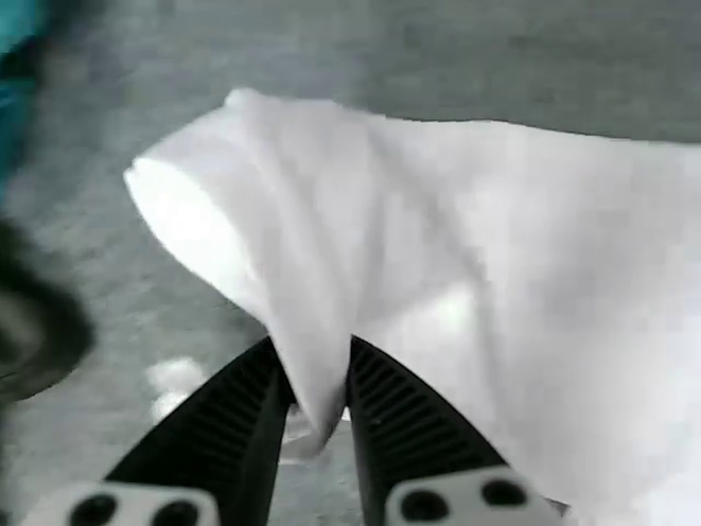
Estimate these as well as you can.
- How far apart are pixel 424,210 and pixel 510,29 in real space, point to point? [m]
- 0.060 meters
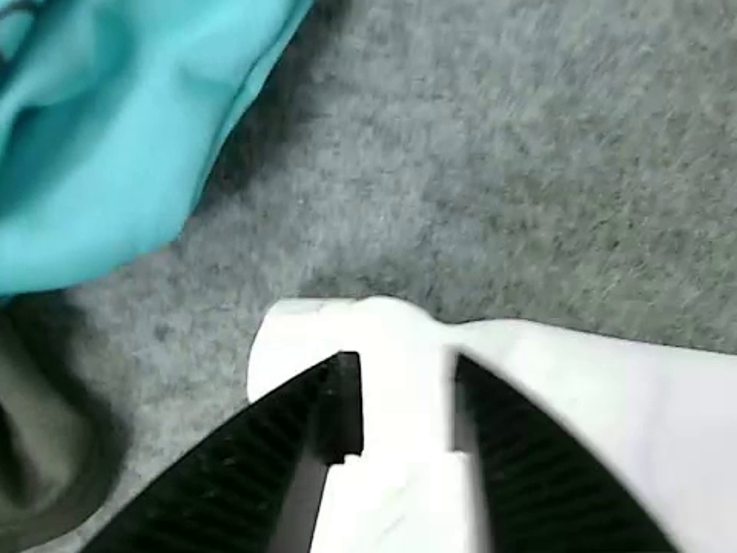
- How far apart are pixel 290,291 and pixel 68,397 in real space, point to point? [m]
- 0.060 meters
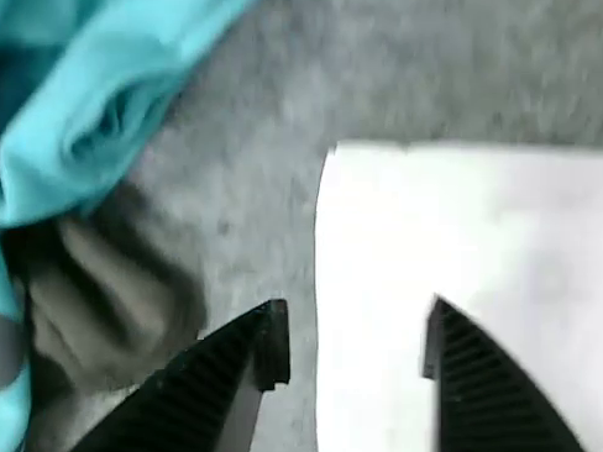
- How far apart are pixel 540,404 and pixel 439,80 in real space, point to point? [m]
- 0.087 meters
